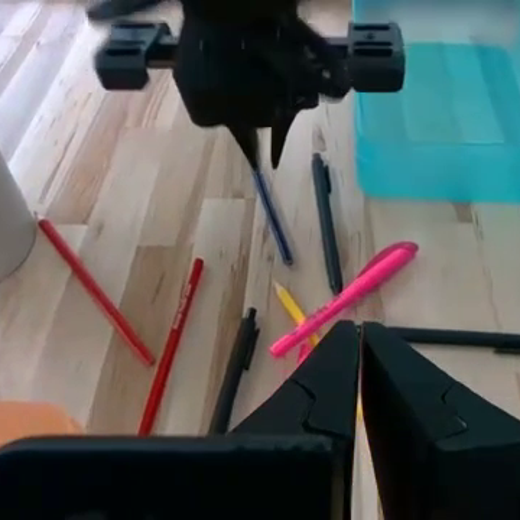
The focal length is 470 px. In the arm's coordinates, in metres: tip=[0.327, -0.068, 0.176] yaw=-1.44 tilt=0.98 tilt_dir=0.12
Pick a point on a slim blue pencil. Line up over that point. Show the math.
Slim blue pencil: at (273, 221)
Spot straight below the gripper: (339, 497)
Error right in the image ≈ -0.049 m
Error up in the image ≈ 0.197 m
Image right, in the arm's axes = (cos(yaw), sin(yaw)) = (cos(-1.44), sin(-1.44)) = (0.130, -0.991)
Image up, in the arm's axes = (-sin(yaw), cos(yaw)) = (0.991, 0.130)
Move = error right × image right + error up × image up = -0.049 × (0.130, -0.991) + 0.197 × (0.991, 0.130) = (0.189, 0.074) m
Goal = tip + move = (0.327, -0.068) + (0.189, 0.074) = (0.516, 0.006) m
Length of the move = √(0.189² + 0.074²) = 0.203 m
Lined up before moving (within 0.02 m)? 0.203 ≥ 0.02, so no
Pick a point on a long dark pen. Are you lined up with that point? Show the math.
Long dark pen: at (327, 223)
Spot straight below the gripper: (339, 497)
Error right in the image ≈ -0.007 m
Error up in the image ≈ 0.195 m
Image right, in the arm's axes = (cos(yaw), sin(yaw)) = (cos(-1.44), sin(-1.44)) = (0.130, -0.991)
Image up, in the arm's axes = (-sin(yaw), cos(yaw)) = (0.991, 0.130)
Move = error right × image right + error up × image up = -0.007 × (0.130, -0.991) + 0.195 × (0.991, 0.130) = (0.192, 0.032) m
Goal = tip + move = (0.327, -0.068) + (0.192, 0.032) = (0.519, -0.036) m
Length of the move = √(0.192² + 0.032²) = 0.195 m
Lined up (within 0.02 m)? 0.195 ≥ 0.02, so no
